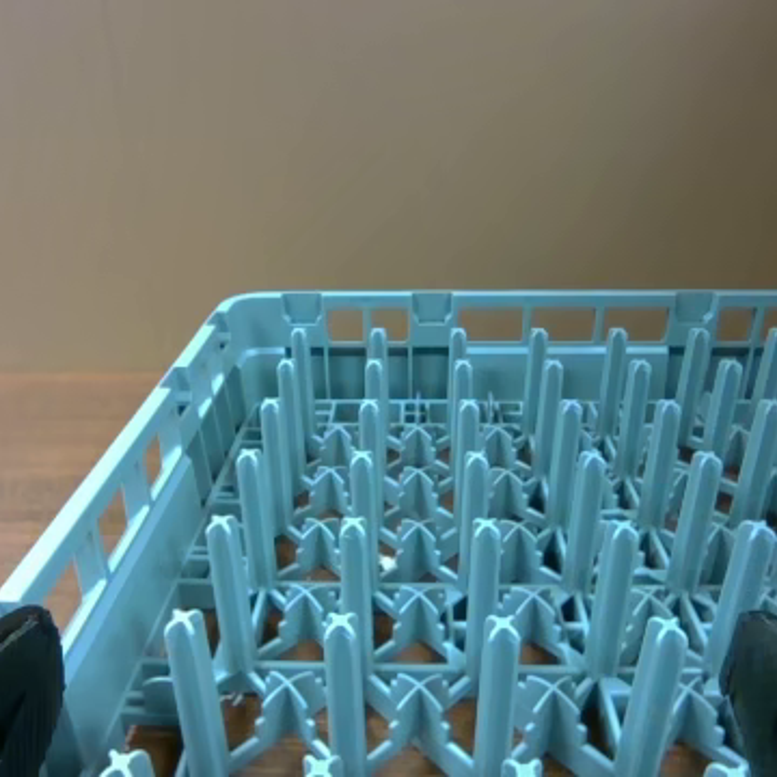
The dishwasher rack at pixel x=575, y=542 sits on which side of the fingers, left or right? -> right
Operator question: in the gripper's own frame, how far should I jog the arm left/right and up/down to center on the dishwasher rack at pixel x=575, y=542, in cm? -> 8.9 right, 14.6 down
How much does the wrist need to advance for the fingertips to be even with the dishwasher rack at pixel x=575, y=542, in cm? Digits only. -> 21.6
